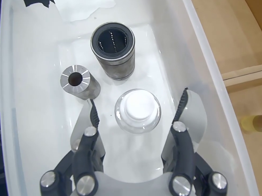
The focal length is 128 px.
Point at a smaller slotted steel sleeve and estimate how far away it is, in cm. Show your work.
Location: (79, 82)
Edges: (74, 95), (87, 69)
Apparent span = √((87 − 74)² + (95 − 69)²) = 29 px
True span ≈ 3.6 cm
Distance from the camera = focal length × true span / apparent span = 128 × 3.6 / 29 = 15.9 cm
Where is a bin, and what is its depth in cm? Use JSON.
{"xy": [207, 50], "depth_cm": 11.8}
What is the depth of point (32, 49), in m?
0.164
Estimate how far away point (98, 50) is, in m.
0.144
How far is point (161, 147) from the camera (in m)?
0.191
